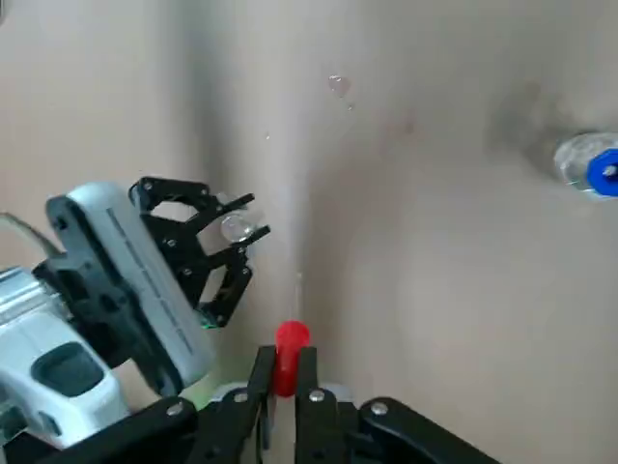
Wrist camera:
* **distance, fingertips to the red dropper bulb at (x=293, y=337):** 1.1 centimetres.
